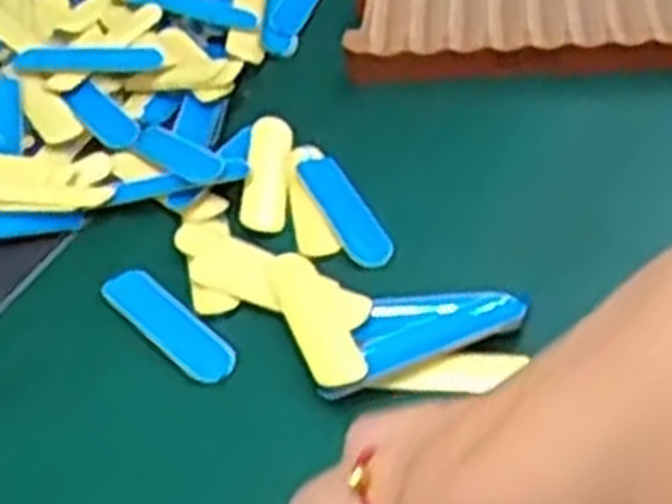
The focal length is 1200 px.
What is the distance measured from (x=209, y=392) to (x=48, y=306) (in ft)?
0.238

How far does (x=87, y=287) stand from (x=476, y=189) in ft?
0.590

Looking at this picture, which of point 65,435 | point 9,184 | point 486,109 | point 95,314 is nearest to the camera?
point 65,435

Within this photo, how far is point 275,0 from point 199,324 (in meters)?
0.211

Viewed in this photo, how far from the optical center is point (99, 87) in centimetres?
48.2

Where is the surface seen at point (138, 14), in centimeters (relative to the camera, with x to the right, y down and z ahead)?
(-8.3, -10.1, 51.3)

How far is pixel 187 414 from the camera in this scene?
346 millimetres

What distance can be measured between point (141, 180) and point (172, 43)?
0.303ft

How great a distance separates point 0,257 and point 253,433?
0.409ft

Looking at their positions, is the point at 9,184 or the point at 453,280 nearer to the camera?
the point at 9,184

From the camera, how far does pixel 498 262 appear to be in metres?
0.513

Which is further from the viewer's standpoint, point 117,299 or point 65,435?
point 117,299

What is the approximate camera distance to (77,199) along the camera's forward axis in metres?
0.424

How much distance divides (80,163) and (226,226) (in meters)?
0.074

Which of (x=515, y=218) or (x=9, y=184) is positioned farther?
(x=515, y=218)

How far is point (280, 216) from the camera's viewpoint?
0.407m

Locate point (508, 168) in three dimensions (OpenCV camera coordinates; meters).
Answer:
(0.071, -0.034, 0.494)

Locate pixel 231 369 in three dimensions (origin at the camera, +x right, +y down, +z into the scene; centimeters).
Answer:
(-3.0, 3.4, 35.1)

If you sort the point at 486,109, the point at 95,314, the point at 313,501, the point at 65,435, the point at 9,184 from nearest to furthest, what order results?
the point at 313,501
the point at 65,435
the point at 95,314
the point at 9,184
the point at 486,109

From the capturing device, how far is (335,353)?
13.58 inches

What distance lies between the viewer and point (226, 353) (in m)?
0.356

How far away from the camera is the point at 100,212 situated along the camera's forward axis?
0.421m

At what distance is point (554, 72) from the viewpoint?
1.523 ft
